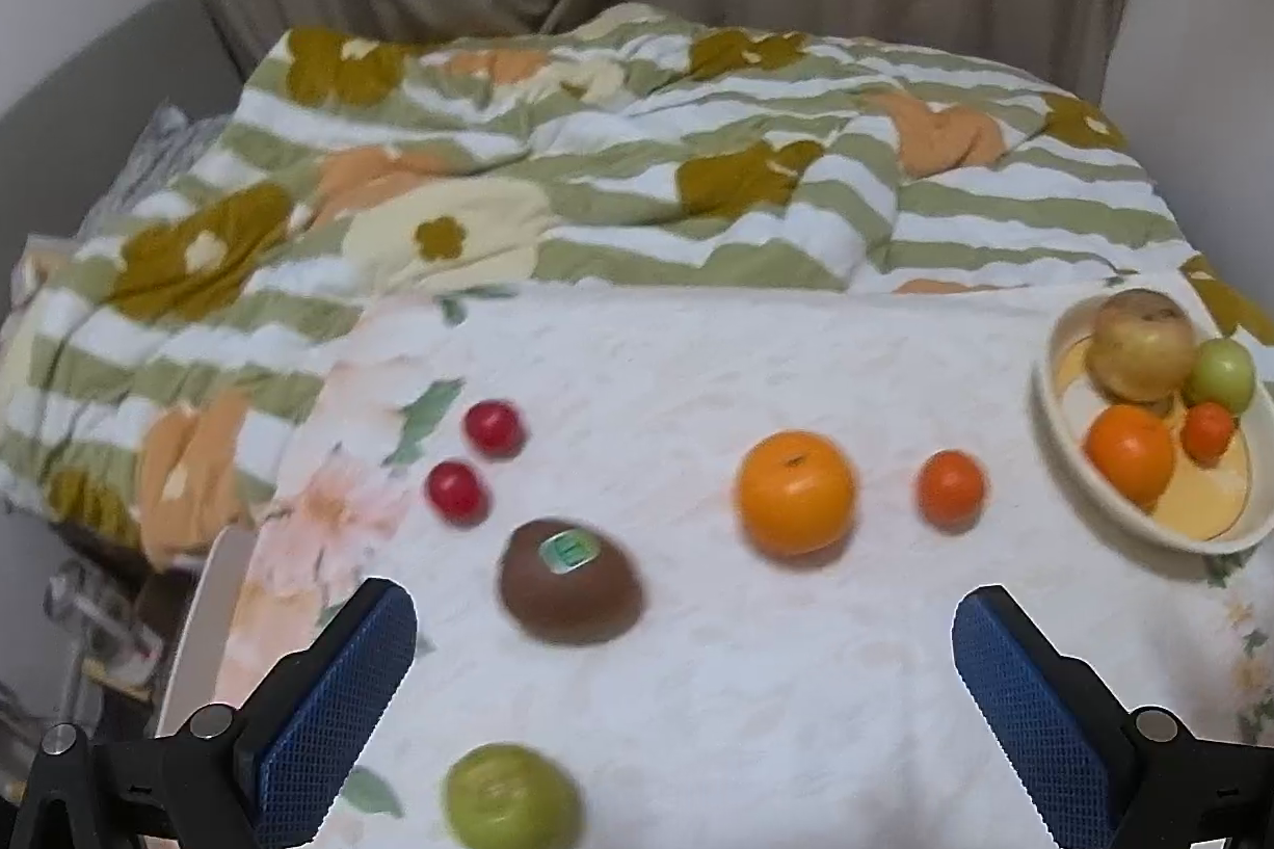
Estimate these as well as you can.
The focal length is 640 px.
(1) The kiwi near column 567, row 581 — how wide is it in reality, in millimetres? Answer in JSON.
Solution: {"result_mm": 63}
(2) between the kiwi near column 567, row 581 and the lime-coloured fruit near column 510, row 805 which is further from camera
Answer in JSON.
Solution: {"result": "kiwi"}
